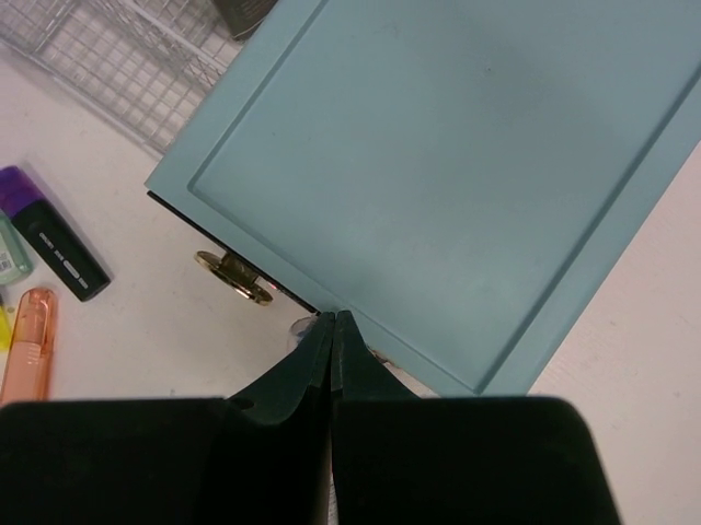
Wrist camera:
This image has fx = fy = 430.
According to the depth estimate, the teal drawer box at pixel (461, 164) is 16.4 centimeters from the camera.
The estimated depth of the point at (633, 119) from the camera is 16.4 centimeters.
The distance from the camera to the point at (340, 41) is 16.4 centimeters.
